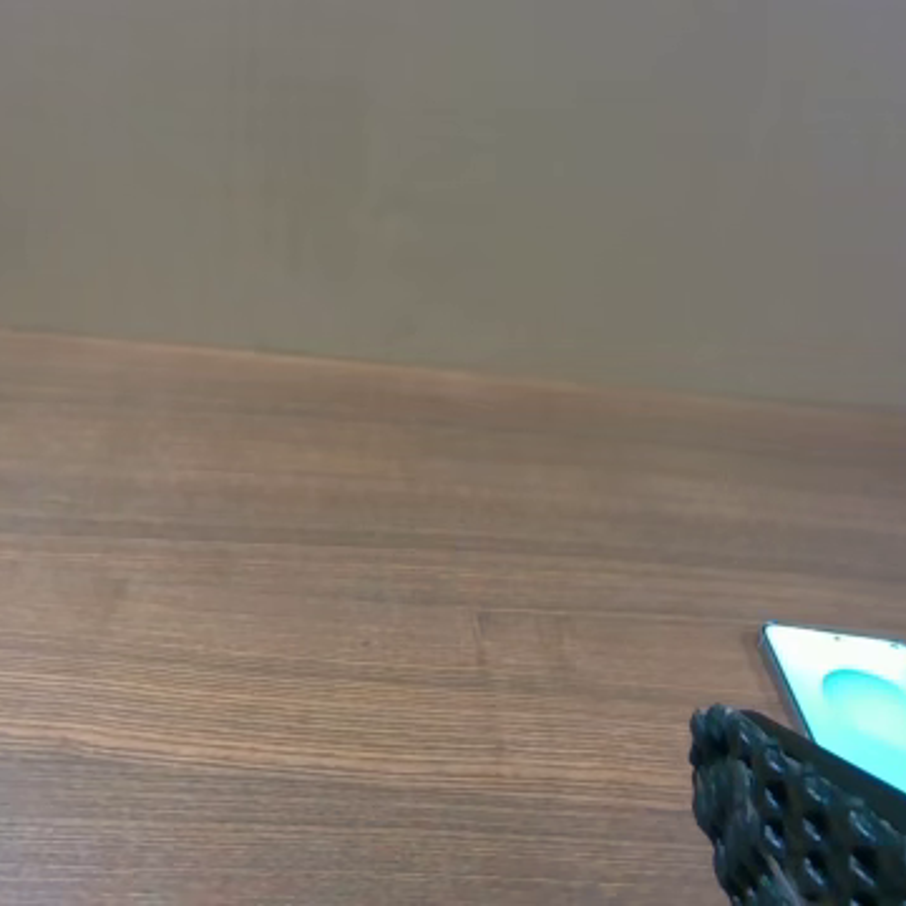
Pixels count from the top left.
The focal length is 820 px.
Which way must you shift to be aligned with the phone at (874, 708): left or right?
Easy: right.
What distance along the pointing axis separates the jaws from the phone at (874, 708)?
Still 19.0 centimetres.
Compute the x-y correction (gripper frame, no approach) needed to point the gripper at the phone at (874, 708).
Go 22.8 centimetres right and 17.4 centimetres down.
